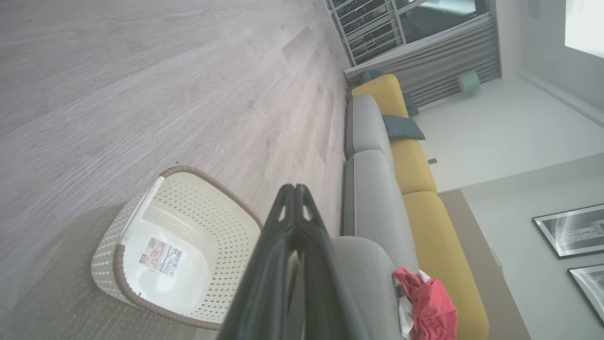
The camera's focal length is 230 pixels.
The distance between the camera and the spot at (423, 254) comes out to 178 cm.
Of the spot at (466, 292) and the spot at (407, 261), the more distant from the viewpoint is the spot at (466, 292).
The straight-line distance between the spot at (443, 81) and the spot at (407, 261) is 390 cm.
